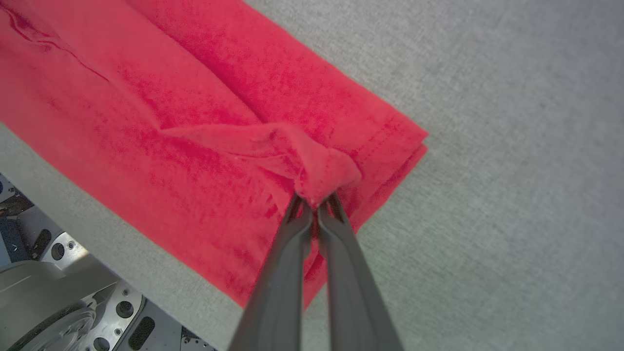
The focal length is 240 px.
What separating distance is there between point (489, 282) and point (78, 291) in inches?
16.87

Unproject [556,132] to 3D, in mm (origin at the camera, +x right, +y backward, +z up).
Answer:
(135, -125, 22)

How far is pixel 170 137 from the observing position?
13.3 centimetres

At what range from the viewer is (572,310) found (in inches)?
4.97

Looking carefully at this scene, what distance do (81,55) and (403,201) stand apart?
20.2 centimetres

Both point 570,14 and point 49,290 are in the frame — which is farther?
point 49,290

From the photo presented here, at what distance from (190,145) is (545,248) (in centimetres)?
20.5

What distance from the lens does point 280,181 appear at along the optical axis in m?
0.13

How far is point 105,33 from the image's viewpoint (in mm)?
129

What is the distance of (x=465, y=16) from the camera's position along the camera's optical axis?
127 mm

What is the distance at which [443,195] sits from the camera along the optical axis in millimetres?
127

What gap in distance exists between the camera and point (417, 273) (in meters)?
0.13

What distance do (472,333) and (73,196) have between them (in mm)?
257

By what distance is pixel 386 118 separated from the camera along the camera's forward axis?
4.84 inches

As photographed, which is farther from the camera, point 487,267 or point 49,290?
point 49,290

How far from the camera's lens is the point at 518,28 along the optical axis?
126 mm

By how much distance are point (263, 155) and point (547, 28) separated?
0.17m

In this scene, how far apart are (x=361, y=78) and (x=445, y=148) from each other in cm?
5.8

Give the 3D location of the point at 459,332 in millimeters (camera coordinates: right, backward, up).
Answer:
(84, -130, -89)

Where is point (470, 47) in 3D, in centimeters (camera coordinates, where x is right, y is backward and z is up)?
(8.6, -12.6, 6.8)
